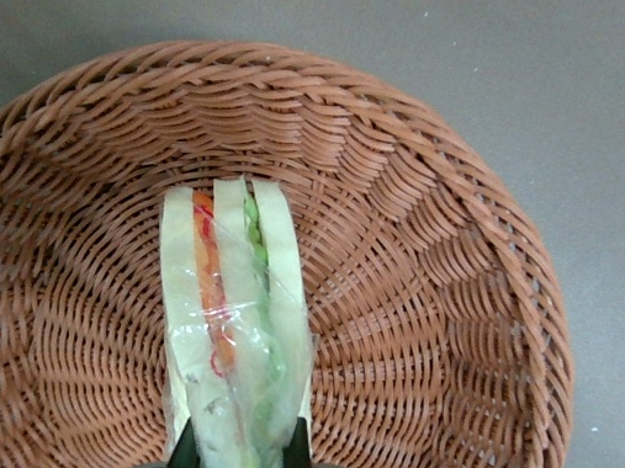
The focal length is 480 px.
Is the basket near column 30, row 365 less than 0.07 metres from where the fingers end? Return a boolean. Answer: False
